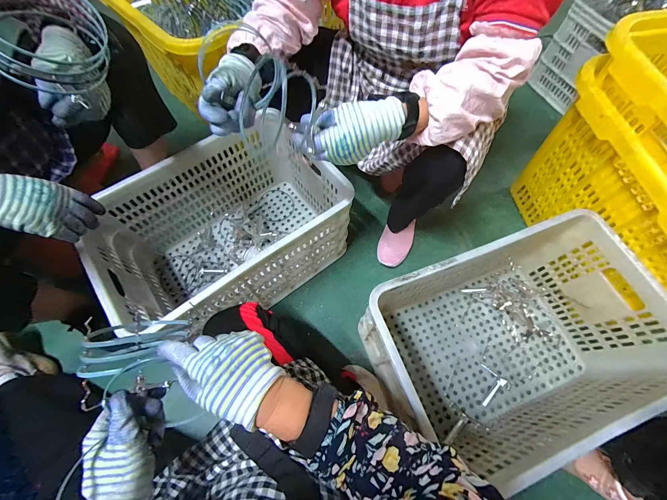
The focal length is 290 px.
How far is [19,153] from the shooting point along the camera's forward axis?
1.787 feet

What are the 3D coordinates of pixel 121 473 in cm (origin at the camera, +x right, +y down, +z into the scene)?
(-22.2, 23.4, 30.6)

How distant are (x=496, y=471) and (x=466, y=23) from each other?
72.8cm

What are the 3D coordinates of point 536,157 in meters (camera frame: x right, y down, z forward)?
(0.573, -0.261, 0.830)

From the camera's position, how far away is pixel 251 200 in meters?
0.94

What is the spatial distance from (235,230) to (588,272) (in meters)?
0.90

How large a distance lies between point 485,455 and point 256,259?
56.0 cm

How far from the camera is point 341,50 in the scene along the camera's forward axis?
0.67 metres

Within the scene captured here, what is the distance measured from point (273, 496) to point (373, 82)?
2.521 ft

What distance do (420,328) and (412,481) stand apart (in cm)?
53.3

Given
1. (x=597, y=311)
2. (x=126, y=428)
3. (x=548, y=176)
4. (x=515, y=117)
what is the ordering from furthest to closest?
(x=515, y=117) → (x=548, y=176) → (x=597, y=311) → (x=126, y=428)

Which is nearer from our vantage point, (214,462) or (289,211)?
(214,462)

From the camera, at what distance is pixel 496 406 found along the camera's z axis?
2.310 ft

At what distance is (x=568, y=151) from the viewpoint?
2.349 ft

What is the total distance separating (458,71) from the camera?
1.513 ft

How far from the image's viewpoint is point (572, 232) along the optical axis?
66.0cm

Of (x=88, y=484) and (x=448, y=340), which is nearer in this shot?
(x=88, y=484)

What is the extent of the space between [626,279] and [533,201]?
0.34 meters

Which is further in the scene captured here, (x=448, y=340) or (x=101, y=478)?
(x=448, y=340)

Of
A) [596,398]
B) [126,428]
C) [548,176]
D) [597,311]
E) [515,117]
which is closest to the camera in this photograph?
[126,428]

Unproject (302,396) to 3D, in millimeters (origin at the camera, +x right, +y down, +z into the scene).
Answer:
(-34, 160, 319)

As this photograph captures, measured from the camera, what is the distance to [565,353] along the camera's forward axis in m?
0.76

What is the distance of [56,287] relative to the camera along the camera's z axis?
0.72m
